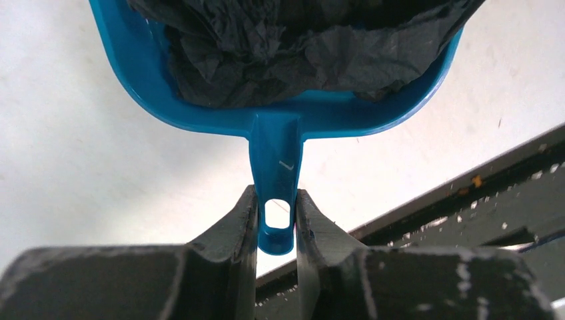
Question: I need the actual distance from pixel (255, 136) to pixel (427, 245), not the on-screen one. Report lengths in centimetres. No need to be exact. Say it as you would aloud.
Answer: Twenty-three centimetres

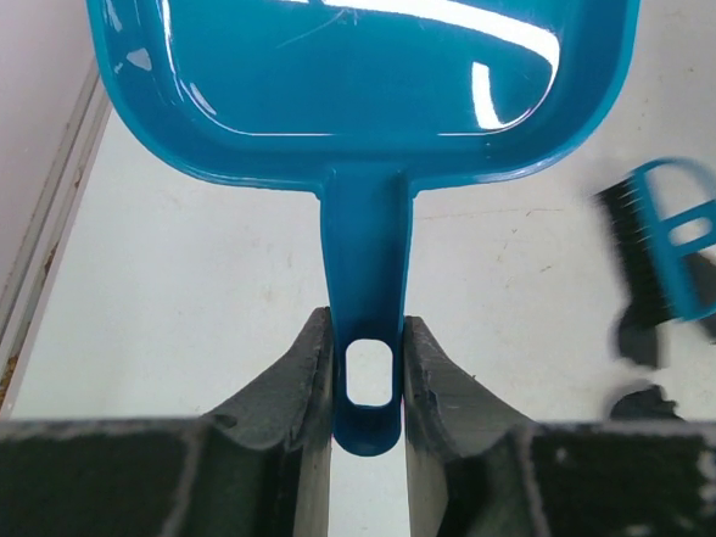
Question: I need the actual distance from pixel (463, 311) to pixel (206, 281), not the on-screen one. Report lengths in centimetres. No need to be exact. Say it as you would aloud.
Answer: Nineteen centimetres

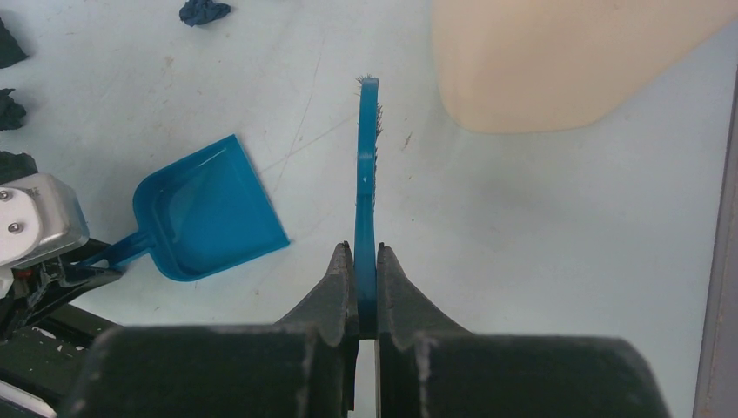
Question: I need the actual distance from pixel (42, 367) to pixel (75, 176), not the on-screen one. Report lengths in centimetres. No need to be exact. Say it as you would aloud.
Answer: Eighteen centimetres

